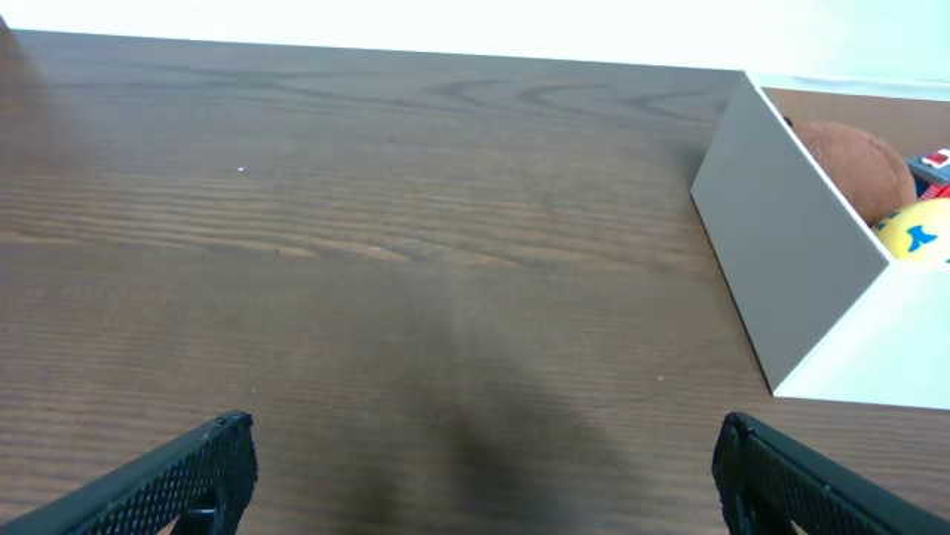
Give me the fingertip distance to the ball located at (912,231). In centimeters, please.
24.2

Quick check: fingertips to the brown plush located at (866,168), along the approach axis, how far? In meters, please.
0.190

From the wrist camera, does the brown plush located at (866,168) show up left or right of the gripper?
right

